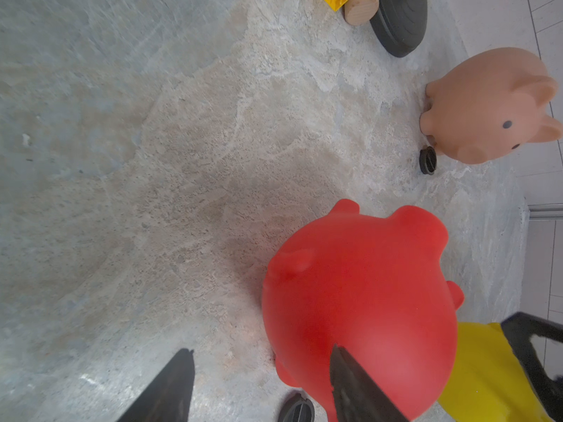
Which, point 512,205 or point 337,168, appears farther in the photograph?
point 512,205

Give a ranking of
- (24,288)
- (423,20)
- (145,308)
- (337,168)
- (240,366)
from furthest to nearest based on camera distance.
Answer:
(423,20) > (337,168) > (240,366) > (145,308) > (24,288)

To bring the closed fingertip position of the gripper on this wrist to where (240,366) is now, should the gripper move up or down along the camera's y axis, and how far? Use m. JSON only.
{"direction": "down", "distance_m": 0.046}

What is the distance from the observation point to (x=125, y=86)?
0.121 metres

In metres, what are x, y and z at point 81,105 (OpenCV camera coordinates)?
(-0.097, -0.048, 0.109)

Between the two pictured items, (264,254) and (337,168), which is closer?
(264,254)

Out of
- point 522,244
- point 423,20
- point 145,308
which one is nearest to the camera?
point 145,308

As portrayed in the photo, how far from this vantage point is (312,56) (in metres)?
0.206

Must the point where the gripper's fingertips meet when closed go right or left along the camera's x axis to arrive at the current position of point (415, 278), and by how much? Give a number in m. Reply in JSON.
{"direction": "right", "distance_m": 0.070}

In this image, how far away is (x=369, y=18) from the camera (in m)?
0.236

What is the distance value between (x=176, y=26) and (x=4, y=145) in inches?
4.09

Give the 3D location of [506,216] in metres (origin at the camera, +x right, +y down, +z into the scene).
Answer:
(0.500, 0.014, 0.570)

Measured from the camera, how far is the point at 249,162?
0.543 feet

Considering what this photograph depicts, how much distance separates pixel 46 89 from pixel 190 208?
81mm

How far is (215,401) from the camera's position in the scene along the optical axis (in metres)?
0.144

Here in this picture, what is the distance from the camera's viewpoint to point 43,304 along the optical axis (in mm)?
97

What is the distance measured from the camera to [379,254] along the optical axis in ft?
0.382

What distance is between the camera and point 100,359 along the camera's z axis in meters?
0.109

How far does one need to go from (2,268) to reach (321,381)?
14.4 centimetres

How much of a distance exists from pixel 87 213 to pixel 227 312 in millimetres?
96

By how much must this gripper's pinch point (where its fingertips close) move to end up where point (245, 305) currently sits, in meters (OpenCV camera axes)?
(-0.018, 0.008, 0.068)

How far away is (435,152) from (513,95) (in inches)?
3.77

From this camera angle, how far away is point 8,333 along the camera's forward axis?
0.294 ft

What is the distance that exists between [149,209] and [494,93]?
336 millimetres

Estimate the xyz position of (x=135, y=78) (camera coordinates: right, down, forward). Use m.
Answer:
(-0.079, -0.067, 0.124)

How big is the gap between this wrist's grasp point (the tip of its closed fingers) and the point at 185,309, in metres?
0.066

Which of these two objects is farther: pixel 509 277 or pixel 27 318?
pixel 509 277
